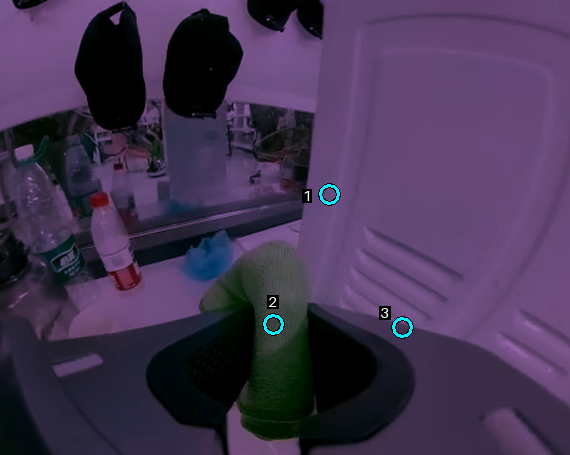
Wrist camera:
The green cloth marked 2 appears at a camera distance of 2.7 inches.
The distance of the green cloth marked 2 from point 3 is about 1.8 inches.
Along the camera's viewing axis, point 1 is 4.2 inches out.
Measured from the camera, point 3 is 2.1 inches away.
